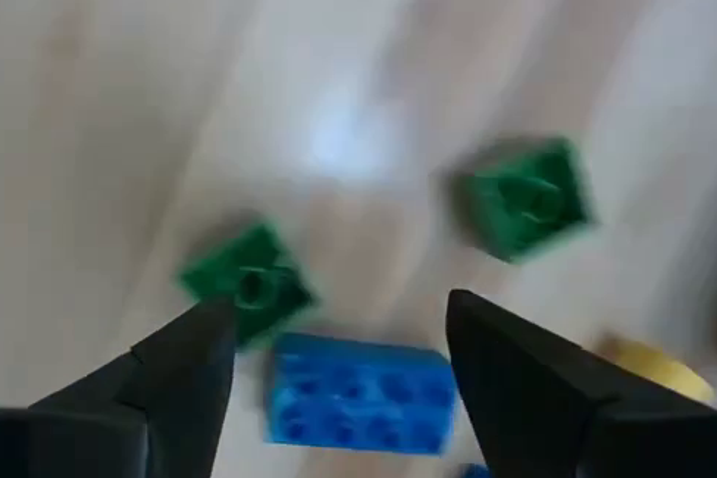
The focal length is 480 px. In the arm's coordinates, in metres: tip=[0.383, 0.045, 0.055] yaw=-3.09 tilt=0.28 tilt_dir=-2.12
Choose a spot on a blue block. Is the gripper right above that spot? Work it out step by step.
Blue block: pixel (360, 391)
Where the gripper would land: (306, 275)
Error right in the picture ≈ 0.018 m
Error up in the picture ≈ -0.040 m
Picture right, in the arm's axes = (cos(yaw), sin(yaw)) = (cos(-3.09), sin(-3.09)) = (-0.999, -0.052)
Picture up, in the arm's axes = (-sin(yaw), cos(yaw)) = (0.052, -0.999)
Move = error right × picture right + error up × picture up = 0.018 × (-0.999, -0.052) + (-0.040) × (0.052, -0.999) = (-0.020, 0.039) m
New position = tip + move = (0.383, 0.045) + (-0.020, 0.039) = (0.363, 0.084) m
Distance to move = √((-0.020)² + 0.039²) = 0.044 m
Lined up (within 0.02 m)? 0.044 ≥ 0.02, so no
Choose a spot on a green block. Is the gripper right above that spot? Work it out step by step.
Green block: pixel (250, 283)
Where the gripper would land: (306, 275)
Error right in the picture ≈ -0.018 m
Error up in the picture ≈ -0.002 m
Picture right, in the arm's axes = (cos(yaw), sin(yaw)) = (cos(-3.09), sin(-3.09)) = (-0.999, -0.052)
Picture up, in the arm's axes = (-sin(yaw), cos(yaw)) = (0.052, -0.999)
Move = error right × picture right + error up × picture up = -0.018 × (-0.999, -0.052) + (-0.002) × (0.052, -0.999) = (0.018, 0.003) m
New position = tip + move = (0.383, 0.045) + (0.018, 0.003) = (0.401, 0.048) m
Distance to move = √(0.018² + 0.003²) = 0.018 m
Lined up (within 0.02 m)? 0.018 < 0.02, so yes
